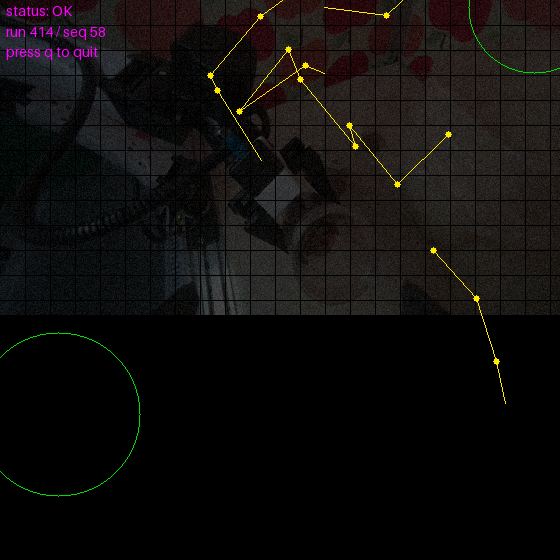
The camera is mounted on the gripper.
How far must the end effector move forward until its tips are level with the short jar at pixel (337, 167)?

approximately 32.3 cm

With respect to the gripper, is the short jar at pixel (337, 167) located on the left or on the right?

right

